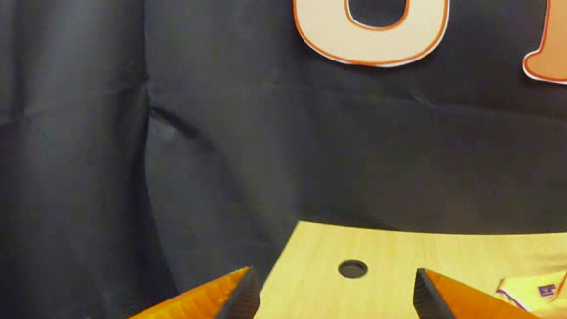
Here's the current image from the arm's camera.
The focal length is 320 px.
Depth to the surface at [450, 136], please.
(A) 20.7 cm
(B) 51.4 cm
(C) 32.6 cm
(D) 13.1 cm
B
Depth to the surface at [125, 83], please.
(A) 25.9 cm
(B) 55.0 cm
B
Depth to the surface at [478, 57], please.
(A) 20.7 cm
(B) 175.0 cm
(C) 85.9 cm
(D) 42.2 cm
D
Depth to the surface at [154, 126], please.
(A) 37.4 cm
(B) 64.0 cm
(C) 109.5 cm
B
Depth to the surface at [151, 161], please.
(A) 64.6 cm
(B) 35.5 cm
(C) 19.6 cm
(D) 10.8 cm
A
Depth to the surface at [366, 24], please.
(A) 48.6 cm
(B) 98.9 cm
A
